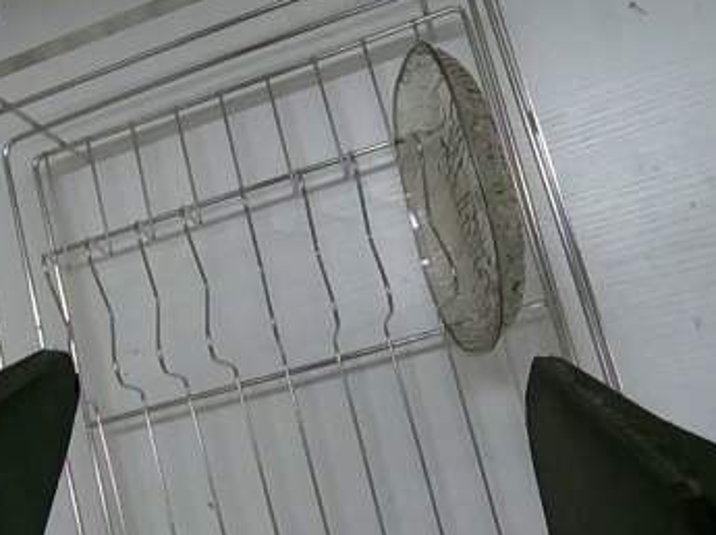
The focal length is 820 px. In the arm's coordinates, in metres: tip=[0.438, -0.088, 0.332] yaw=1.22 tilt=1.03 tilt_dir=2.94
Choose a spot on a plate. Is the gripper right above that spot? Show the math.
Plate: pixel (457, 185)
Spot straight below the gripper: (449, 383)
Gap right in the image ≈ 0.017 m
Gap up in the image ≈ 0.080 m
Image right, in the arm's axes = (cos(yaw), sin(yaw)) = (cos(1.22), sin(1.22)) = (0.344, 0.939)
Image up, in the arm's axes = (-sin(yaw), cos(yaw)) = (-0.939, 0.344)
Move = gap right × image right + gap up × image up = 0.017 × (0.344, 0.939) + 0.080 × (-0.939, 0.344) = (-0.069, 0.043) m
Target = tip + move = (0.438, -0.088) + (-0.069, 0.043) = (0.369, -0.045) m
Length of the move = √((-0.069)² + 0.043²) = 0.081 m
Lined up (within 0.02 m)? 0.081 ≥ 0.02, so no
